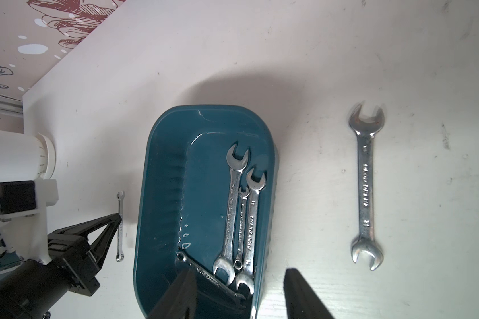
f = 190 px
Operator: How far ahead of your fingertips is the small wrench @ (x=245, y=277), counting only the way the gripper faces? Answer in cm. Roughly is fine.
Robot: The small wrench @ (x=245, y=277): 10 cm.
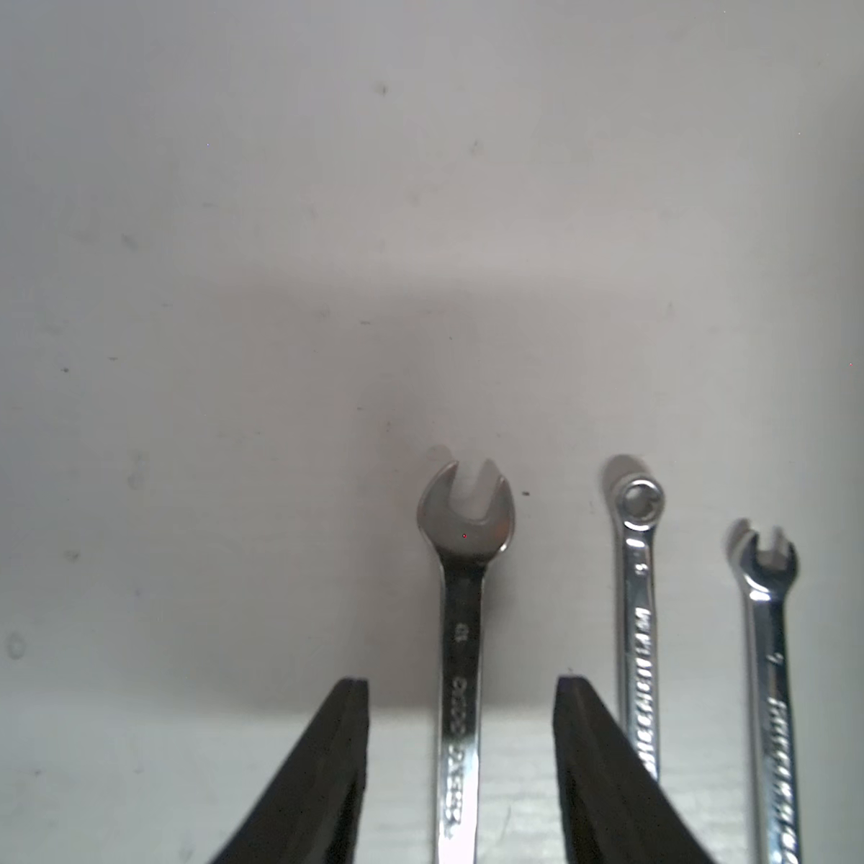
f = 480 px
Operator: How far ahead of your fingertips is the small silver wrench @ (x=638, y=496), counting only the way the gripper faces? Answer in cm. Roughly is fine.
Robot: The small silver wrench @ (x=638, y=496): 4 cm.
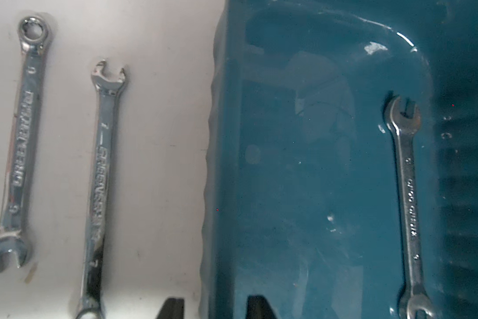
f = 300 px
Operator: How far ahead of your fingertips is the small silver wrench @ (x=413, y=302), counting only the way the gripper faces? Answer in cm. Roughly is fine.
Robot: The small silver wrench @ (x=413, y=302): 4 cm.
